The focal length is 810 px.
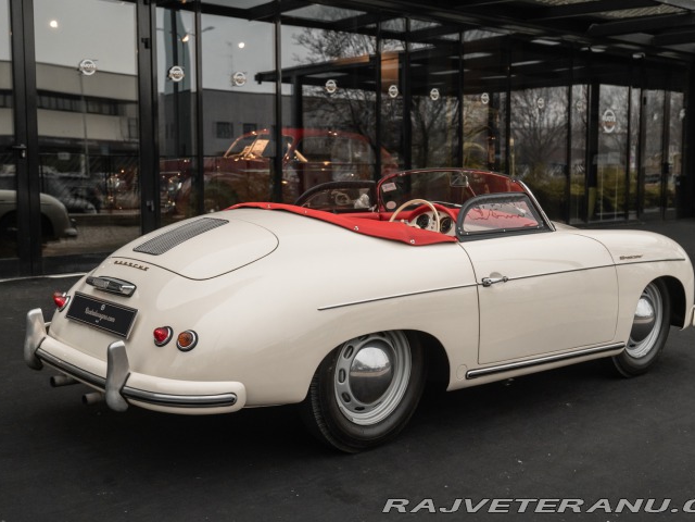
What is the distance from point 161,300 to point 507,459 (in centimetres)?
177

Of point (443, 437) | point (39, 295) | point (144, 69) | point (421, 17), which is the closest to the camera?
point (443, 437)

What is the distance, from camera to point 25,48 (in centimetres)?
890

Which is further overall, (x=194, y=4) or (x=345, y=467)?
(x=194, y=4)

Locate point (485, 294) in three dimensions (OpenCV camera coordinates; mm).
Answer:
(707, 169, 4130)

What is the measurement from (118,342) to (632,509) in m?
2.22

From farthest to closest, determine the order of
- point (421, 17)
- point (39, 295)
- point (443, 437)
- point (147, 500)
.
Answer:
point (421, 17), point (39, 295), point (443, 437), point (147, 500)

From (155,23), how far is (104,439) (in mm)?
7101

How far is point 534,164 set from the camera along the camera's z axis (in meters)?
15.0

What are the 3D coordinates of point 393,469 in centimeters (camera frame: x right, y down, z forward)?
(21, 95, 368)

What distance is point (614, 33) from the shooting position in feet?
47.4

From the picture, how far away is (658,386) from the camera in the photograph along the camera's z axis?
5.03 m

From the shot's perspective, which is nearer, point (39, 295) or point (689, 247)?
point (39, 295)

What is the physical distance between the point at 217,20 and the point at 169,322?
7.88 m

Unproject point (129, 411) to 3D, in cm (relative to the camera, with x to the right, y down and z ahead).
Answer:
(-120, 83, 447)

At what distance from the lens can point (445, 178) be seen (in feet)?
18.4

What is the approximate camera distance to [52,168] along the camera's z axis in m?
9.23

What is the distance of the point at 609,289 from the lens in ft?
15.5

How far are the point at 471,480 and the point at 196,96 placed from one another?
308 inches

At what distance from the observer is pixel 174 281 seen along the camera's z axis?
3.61 m

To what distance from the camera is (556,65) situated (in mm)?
15148

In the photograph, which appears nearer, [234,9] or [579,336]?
[579,336]

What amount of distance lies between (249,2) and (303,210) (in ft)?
23.8
